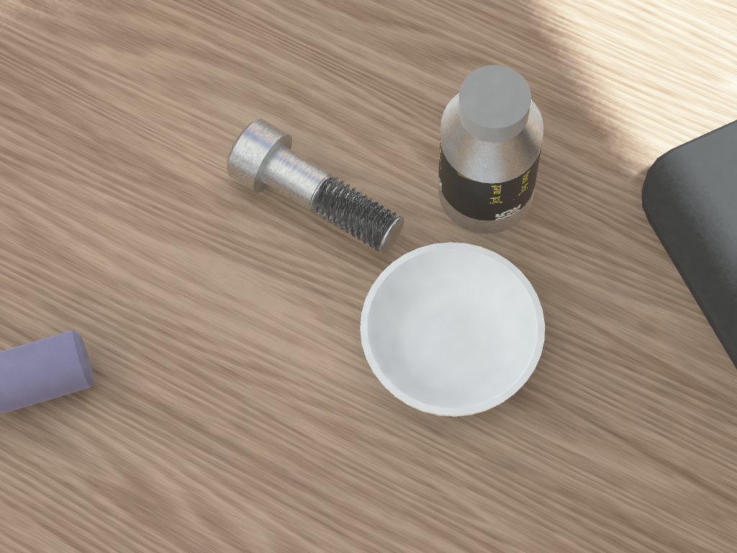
Question: How long would a straight line from the bolt seen at x=308, y=185 to the bottle seen at x=489, y=151 be? I need it in mm.
Answer: 94

Question: Estimate how far from the lens the bottle seen at x=489, y=151 is. I need it in mm.
Answer: 689

Question: How much distance separates the camera from the bolt seen at x=308, y=185? I need it in mm.
Answer: 739

Question: Estimate depth: the point at x=86, y=85. I need it in mm.
Answer: 790

Question: the depth at the point at x=484, y=19? I need it in mm.
Answer: 799

Question: how far away is the point at x=86, y=85 from the bowl seen at x=452, y=329
I need it in mm.
Answer: 217

Question: How far from the camera would you say the bowl seen at x=452, y=329 is? I need it in mm.
Answer: 733

Question: How far is the point at x=484, y=19 from the point at x=221, y=382? I need it in mm.
Answer: 223

